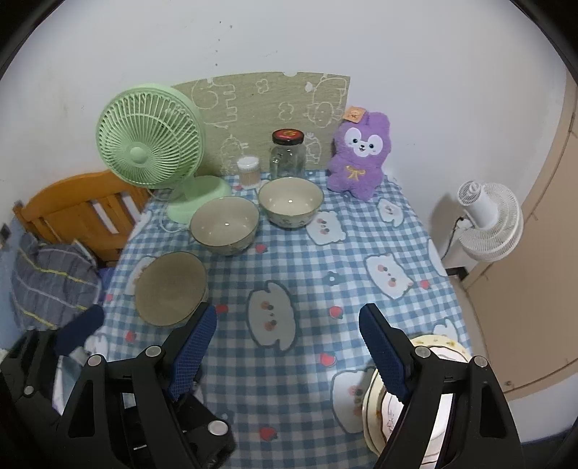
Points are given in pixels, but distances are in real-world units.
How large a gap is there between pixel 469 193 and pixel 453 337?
0.46 metres

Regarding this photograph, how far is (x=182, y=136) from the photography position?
0.962 ft

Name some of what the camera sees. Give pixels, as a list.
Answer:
- white fan (487,219)

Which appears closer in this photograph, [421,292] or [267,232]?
[421,292]

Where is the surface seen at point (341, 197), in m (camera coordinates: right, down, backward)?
(0.132, -0.122, -0.523)

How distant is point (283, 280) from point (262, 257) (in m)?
0.06

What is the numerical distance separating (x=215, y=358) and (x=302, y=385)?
0.14 meters

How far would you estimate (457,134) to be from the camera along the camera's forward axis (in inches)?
18.98

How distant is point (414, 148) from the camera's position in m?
0.54

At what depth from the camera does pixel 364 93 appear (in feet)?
1.40

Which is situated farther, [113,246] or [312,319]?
[113,246]

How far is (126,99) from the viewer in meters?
0.21

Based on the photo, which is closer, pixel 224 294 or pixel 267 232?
pixel 224 294

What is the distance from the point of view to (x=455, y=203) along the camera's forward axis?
2.339 feet

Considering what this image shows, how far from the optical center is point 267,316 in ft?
1.13

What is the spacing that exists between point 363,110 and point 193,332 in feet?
1.82

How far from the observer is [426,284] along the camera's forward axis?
37.4 cm

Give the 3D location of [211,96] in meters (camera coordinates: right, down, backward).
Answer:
(-0.180, -0.358, -0.415)
